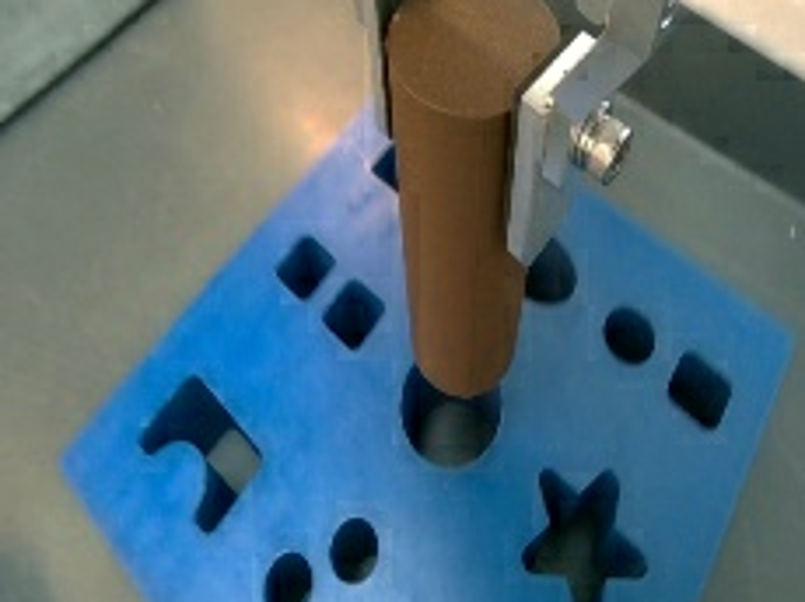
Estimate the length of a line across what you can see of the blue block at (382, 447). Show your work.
True size ≈ 24.0 cm
Opposite edges: (147, 359), (707, 569)
Size in the image = √((707 - 147)² + (569 - 359)²) = 598 px
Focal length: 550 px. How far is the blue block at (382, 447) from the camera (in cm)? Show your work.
Depth = focal length × true size / size in the image = 550 × 24.0 / 598 = 22.1 cm
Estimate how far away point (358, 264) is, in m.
0.261
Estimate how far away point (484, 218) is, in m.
0.131
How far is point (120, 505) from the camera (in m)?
0.218
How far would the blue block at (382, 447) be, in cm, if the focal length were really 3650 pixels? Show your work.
Depth = focal length × true size / size in the image = 3650 × 24.0 / 598 = 146.5 cm
